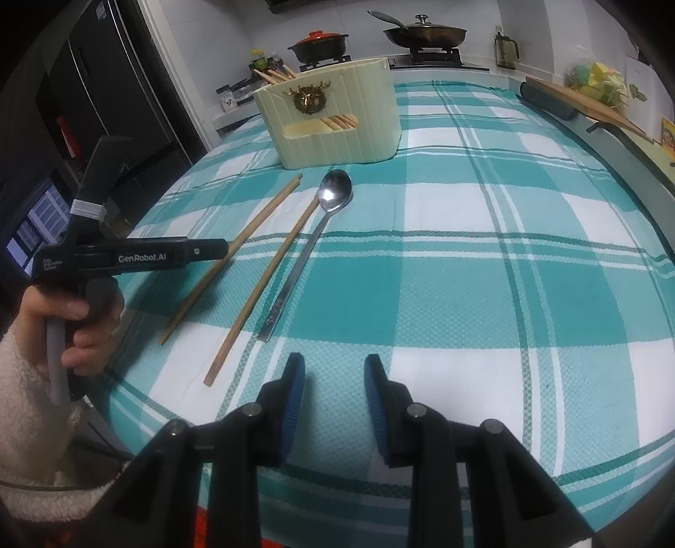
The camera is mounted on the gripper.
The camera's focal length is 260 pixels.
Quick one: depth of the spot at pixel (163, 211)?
Roughly 397 millimeters

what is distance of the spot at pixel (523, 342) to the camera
Roughly 118 millimeters

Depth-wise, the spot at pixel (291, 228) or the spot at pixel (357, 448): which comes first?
The spot at pixel (357, 448)

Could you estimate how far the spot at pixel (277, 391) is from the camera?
Roughly 93 millimeters

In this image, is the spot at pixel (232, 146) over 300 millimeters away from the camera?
Yes

